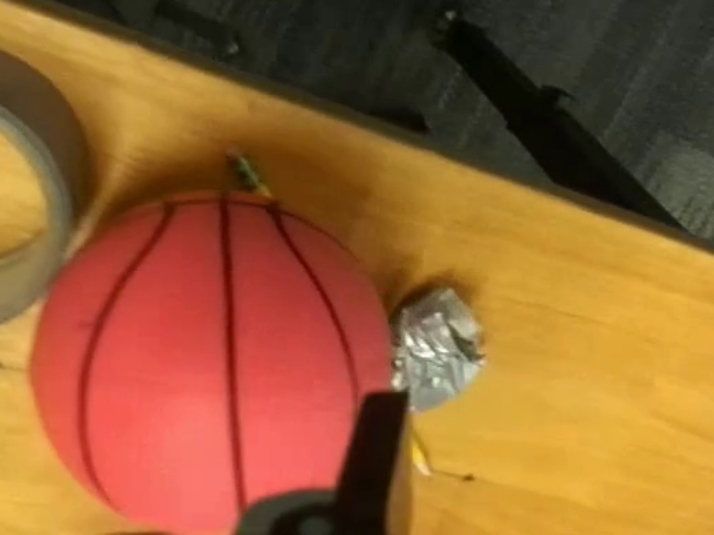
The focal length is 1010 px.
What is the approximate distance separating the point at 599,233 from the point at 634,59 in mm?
967

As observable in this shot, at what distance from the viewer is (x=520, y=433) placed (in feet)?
1.53

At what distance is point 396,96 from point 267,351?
1.03m

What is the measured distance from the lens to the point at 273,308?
0.32 metres

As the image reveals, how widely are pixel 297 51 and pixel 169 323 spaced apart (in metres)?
1.01

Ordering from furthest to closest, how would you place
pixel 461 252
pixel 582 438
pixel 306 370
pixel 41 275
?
pixel 582 438, pixel 461 252, pixel 41 275, pixel 306 370

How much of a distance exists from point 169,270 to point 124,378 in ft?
0.12

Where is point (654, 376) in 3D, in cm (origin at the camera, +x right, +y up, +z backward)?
(13.9, -5.1, -45.8)

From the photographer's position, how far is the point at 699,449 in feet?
1.58

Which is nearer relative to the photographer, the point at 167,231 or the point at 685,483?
the point at 167,231

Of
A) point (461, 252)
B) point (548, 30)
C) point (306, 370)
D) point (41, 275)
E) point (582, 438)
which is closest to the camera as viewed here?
point (306, 370)

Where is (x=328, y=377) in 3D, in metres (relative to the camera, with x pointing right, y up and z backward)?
(-0.009, -0.035, -0.324)

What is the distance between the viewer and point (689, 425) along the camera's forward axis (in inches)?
18.67

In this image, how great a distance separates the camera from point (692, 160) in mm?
1385

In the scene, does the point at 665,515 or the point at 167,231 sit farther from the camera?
the point at 665,515

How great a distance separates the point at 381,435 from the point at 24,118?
23.8cm

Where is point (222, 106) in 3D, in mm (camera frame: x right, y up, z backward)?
(-49, 60, -387)

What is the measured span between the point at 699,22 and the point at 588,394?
38.77 inches

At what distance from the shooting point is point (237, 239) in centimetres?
32.9

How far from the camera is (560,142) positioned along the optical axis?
2.781 feet

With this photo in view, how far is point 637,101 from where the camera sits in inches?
52.73

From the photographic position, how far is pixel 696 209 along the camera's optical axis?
4.665 ft

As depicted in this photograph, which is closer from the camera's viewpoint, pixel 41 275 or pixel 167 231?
pixel 167 231
